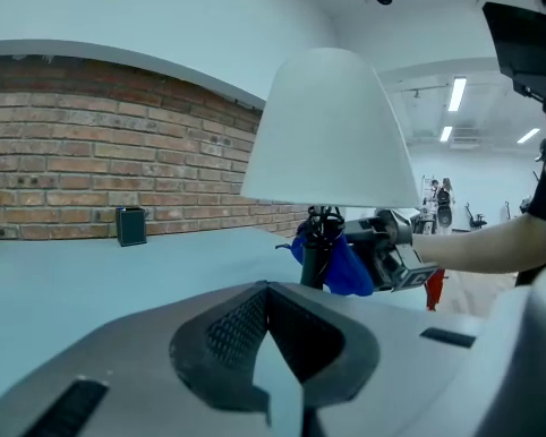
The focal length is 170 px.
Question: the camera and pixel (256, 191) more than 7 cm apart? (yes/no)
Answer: Yes

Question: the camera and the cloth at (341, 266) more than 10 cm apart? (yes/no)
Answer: Yes

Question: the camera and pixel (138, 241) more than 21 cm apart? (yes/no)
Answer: Yes

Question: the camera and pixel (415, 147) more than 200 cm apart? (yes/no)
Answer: Yes

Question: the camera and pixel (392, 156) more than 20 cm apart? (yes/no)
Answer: No

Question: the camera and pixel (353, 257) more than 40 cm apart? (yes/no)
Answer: No

